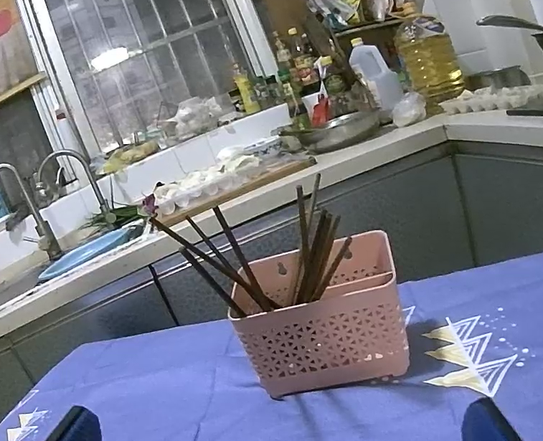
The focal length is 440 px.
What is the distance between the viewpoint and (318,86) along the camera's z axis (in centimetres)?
149.2

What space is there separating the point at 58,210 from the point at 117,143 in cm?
33.6

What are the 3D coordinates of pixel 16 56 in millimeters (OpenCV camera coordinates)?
(-874, -602, 1275)

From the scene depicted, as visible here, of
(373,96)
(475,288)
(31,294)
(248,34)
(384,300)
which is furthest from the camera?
(248,34)

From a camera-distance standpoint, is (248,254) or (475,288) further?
(248,254)

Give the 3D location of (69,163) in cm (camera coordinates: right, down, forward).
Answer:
(-68.1, -21.3, 138.9)

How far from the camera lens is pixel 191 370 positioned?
0.54m

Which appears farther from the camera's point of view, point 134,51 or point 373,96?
point 134,51

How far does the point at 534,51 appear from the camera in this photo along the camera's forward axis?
110.6 cm

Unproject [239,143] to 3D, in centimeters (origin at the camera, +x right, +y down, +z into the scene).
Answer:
(-10.2, -25.0, 142.1)

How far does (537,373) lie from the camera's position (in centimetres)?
32.8

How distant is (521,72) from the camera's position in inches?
44.14

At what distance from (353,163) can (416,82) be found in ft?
1.40

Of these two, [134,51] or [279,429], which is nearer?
[279,429]

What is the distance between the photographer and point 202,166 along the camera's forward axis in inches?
55.24

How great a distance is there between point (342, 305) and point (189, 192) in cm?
68.9

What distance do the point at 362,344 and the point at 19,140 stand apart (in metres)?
1.41

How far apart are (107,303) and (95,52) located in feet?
3.46

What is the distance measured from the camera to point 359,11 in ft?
4.17

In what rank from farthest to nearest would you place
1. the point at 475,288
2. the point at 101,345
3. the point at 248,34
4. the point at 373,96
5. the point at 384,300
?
the point at 248,34
the point at 373,96
the point at 101,345
the point at 475,288
the point at 384,300

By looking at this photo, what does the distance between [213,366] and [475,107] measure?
0.89 m

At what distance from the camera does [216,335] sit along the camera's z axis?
0.62 m

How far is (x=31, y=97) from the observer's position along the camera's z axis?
133.6cm
